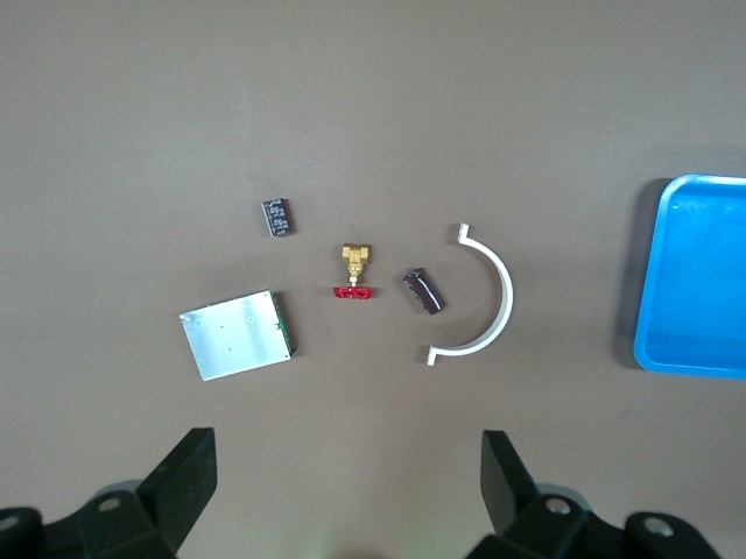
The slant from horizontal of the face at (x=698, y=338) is 1°.
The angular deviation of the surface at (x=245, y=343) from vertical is 89°.
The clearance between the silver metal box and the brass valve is 10 cm.
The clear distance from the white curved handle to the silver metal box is 18 cm.
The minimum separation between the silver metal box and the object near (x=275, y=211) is 7 cm.
